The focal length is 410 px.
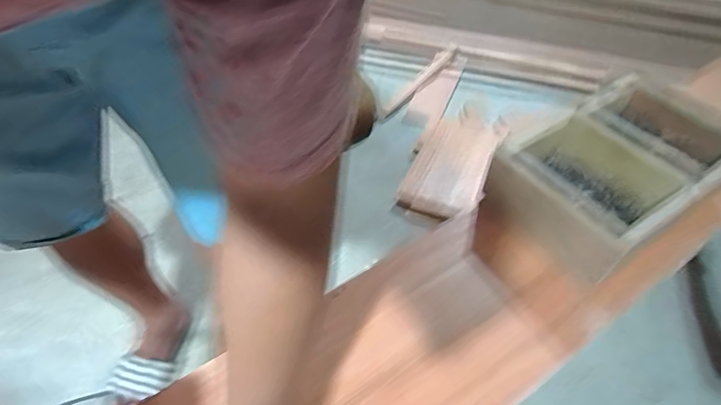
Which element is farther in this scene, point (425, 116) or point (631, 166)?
point (425, 116)

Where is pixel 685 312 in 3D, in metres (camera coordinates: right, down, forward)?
(0.775, 0.264, 0.972)

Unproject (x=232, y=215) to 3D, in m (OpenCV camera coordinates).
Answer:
(-0.089, 0.010, 0.283)

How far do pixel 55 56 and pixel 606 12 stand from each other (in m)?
1.855

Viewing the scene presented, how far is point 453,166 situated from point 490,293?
0.705m

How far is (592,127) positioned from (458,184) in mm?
557

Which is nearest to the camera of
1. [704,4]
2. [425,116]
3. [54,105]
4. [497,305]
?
[54,105]

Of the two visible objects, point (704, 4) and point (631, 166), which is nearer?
point (631, 166)

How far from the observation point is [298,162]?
9.12 inches

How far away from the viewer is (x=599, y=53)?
1625 millimetres

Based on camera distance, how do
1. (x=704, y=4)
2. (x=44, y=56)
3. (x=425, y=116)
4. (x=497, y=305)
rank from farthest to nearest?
(x=704, y=4)
(x=425, y=116)
(x=497, y=305)
(x=44, y=56)

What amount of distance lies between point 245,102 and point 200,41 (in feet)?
0.105

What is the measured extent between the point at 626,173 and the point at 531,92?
3.267 feet

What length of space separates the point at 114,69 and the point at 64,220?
0.814 feet

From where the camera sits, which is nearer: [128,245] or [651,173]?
[651,173]

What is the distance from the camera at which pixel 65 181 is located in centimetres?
51.2

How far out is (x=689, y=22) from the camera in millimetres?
1673

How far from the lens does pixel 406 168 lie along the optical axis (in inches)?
50.38

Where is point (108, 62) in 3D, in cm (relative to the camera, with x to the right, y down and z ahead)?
(-25.0, -13.9, 40.9)

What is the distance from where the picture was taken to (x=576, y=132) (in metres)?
0.654

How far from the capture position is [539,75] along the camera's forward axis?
1.588m

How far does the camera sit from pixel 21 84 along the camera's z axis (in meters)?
0.410

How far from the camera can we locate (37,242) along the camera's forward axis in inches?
21.24
